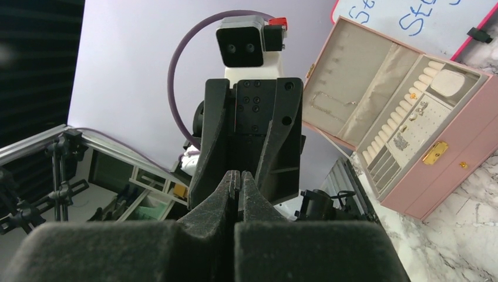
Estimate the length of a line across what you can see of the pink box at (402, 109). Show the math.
Real size ≈ 25.7 cm
Edge pixels: (373, 188), (424, 54)
Apparent size = √((424 - 373)² + (188 - 54)²) = 143 px
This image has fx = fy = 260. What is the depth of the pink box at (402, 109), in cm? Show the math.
Distance from the camera = focal length · real size / apparent size = 260 · 25.7 / 143 = 46.7 cm
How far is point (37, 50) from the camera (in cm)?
206.5
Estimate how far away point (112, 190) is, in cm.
301.9
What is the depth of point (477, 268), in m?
0.311
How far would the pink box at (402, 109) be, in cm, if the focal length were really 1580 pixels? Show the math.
Distance from the camera = focal length · real size / apparent size = 1580 · 25.7 / 143 = 284.0 cm
